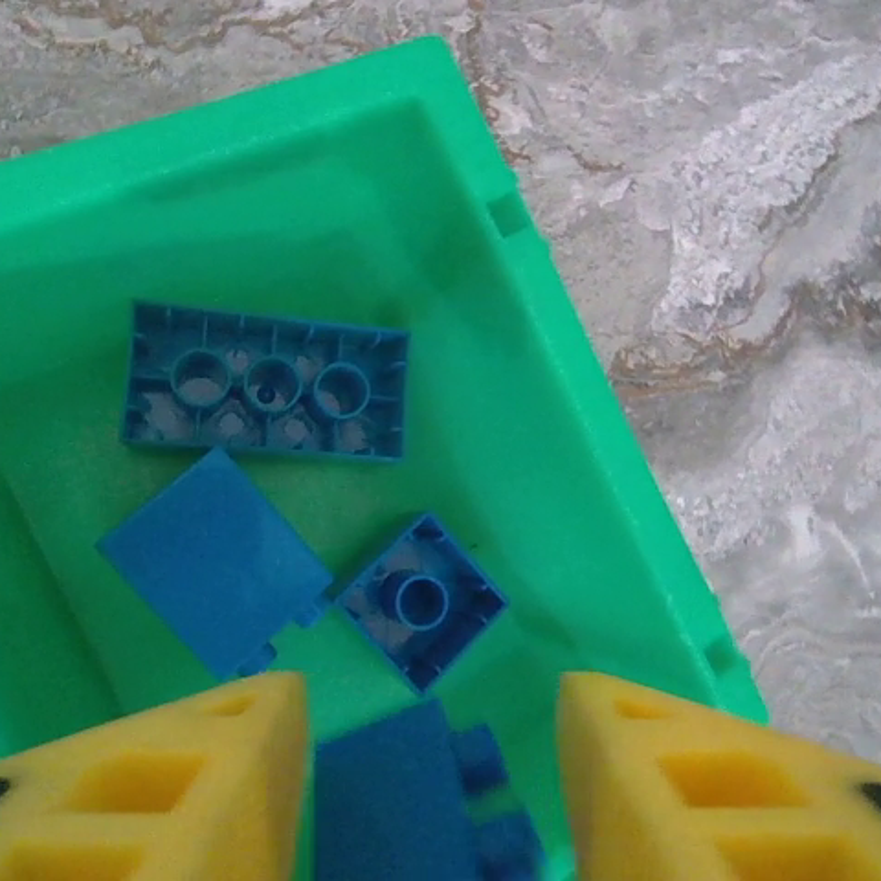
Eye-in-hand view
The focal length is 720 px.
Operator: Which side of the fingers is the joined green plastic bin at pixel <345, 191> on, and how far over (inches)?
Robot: 0.7 inches to the left, more or less.
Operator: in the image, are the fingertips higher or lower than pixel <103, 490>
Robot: The fingertips are lower in the image.
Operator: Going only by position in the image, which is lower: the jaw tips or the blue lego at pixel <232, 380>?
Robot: The jaw tips are lower in the image.
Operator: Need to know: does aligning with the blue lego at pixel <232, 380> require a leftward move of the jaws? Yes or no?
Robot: Yes.
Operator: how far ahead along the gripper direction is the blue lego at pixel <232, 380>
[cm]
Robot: That'd be 8.3 centimeters.
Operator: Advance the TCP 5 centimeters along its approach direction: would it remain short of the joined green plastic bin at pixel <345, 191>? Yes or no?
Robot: Yes.
